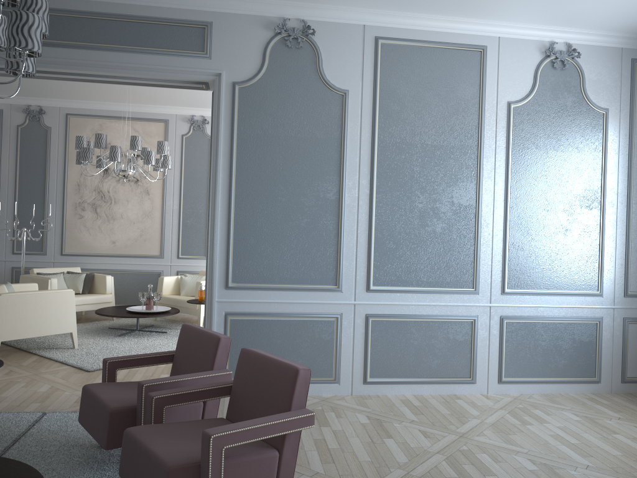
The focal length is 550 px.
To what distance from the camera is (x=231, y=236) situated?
3.83m

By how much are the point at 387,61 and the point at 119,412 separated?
2.90m

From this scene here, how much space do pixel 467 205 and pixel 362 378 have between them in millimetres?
1472

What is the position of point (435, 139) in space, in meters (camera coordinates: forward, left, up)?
(4.04, -0.85, 0.66)

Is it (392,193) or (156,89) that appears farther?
(156,89)

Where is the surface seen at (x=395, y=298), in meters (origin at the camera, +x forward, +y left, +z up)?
(4.00, -0.56, -0.50)

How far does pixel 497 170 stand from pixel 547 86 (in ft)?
2.46

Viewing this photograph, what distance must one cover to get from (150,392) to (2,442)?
106 cm

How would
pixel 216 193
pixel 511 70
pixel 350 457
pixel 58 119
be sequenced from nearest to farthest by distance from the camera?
1. pixel 350 457
2. pixel 216 193
3. pixel 511 70
4. pixel 58 119

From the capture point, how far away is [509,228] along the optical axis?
4.12 metres

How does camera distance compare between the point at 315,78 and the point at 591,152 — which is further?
the point at 591,152

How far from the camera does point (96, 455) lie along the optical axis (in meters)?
2.74

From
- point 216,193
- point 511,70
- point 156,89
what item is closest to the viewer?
point 216,193

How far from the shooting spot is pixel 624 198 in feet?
14.0

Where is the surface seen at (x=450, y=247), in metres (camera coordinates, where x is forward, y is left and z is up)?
(4.06, -0.97, -0.13)

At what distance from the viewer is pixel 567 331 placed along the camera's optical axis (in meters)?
4.19

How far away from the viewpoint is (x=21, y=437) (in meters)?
2.95

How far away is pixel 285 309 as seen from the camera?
3.89 metres

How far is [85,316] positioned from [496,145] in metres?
5.39

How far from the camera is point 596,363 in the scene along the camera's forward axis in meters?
4.21

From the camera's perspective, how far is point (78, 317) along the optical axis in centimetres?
687

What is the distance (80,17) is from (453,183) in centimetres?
283
